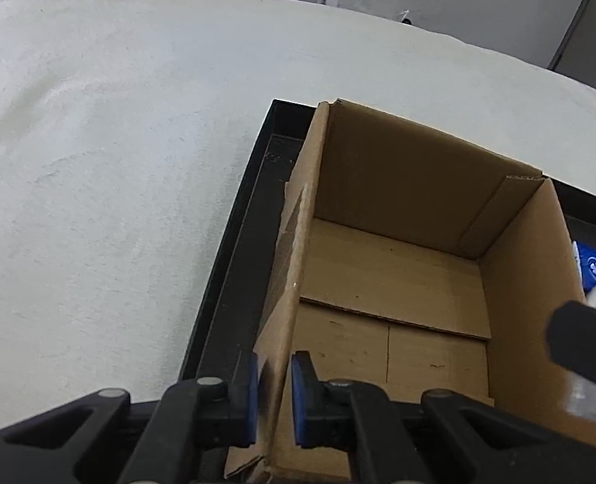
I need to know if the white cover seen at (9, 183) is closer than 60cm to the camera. yes
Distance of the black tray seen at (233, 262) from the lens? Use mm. I'd estimate 287mm.
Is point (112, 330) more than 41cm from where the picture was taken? no
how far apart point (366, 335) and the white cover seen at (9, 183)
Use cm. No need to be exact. My estimate is 29cm.
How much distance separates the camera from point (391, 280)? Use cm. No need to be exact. Looks like 29cm.
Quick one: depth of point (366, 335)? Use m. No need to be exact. Around 0.26m.
